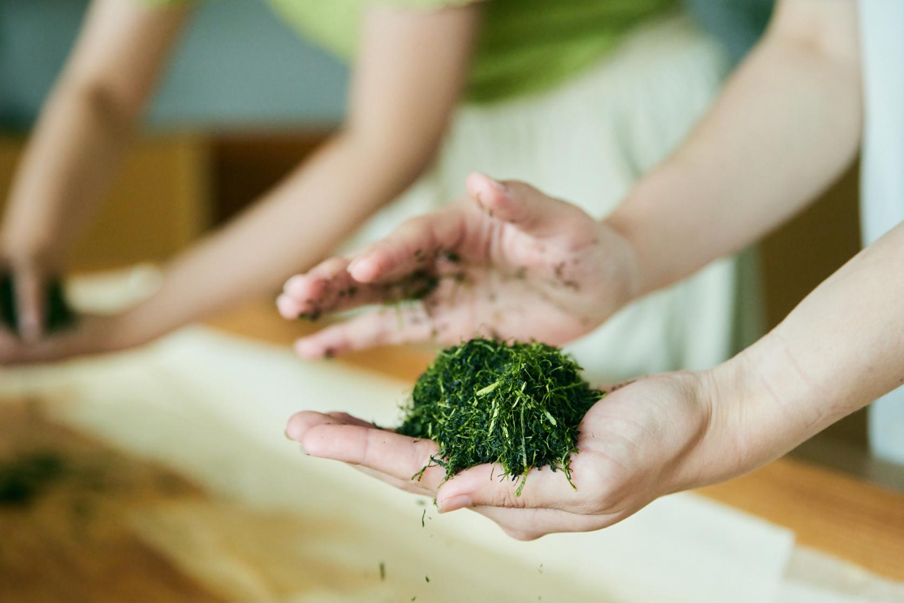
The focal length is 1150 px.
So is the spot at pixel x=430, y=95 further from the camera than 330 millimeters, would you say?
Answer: yep
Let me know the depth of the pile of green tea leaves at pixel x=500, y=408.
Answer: 459 millimeters
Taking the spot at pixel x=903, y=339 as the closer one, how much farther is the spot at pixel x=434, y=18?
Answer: 199 millimeters
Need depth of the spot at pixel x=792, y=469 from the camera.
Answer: 598 millimeters
